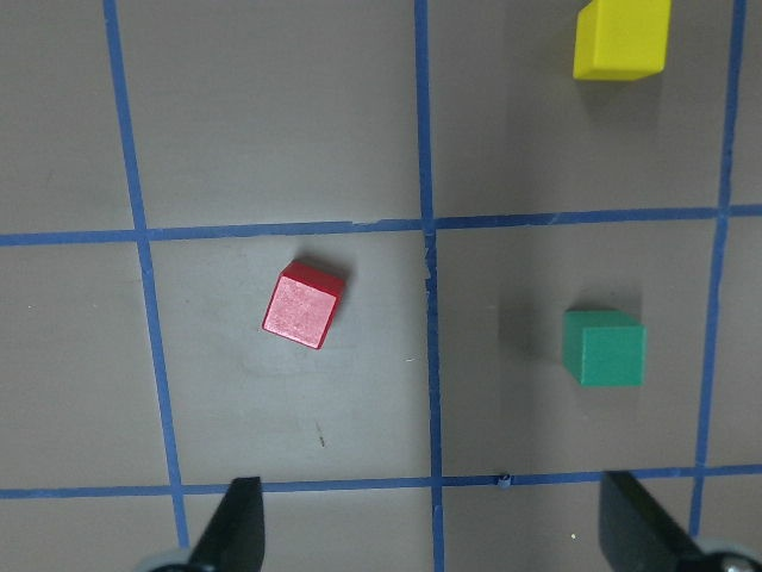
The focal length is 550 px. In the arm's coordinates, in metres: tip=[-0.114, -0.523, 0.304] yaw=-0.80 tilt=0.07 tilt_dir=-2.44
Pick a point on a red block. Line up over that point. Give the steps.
Red block: at (305, 298)
Where the gripper would land: (402, 289)
Error right in the image ~ -0.074 m
Error up in the image ~ 0.004 m
Image right, in the arm's axes = (cos(yaw), sin(yaw)) = (cos(-0.80), sin(-0.80)) = (0.697, -0.717)
Image up, in the arm's axes = (-sin(yaw), cos(yaw)) = (0.717, 0.697)
Move = error right * image right + error up * image up = -0.074 * (0.697, -0.717) + 0.004 * (0.717, 0.697) = (-0.049, 0.056) m
Goal = tip + move = (-0.114, -0.523) + (-0.049, 0.056) = (-0.163, -0.467) m
Distance to move = sqrt((-0.049)**2 + 0.056**2) = 0.074 m
Already lined up (within 0.02 m)? 0.074 >= 0.02, so no
